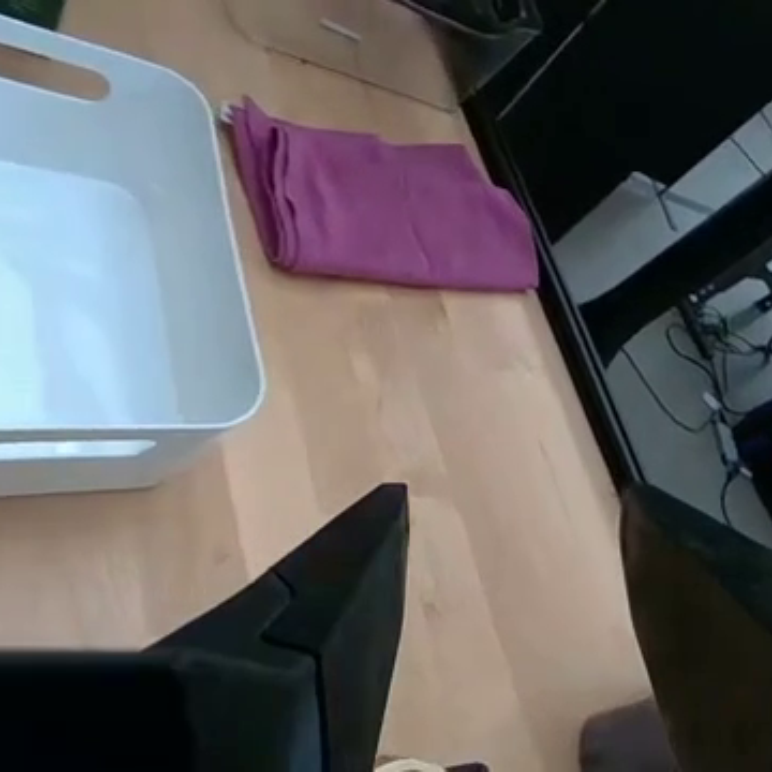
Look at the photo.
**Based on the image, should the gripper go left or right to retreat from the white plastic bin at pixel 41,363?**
right

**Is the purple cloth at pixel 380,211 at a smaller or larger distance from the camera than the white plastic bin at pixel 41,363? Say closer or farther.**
farther

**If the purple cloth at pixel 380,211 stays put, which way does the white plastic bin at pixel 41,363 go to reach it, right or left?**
right

